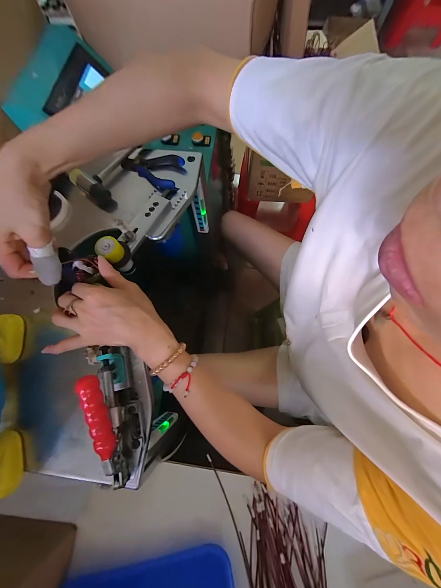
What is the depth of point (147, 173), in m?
0.418
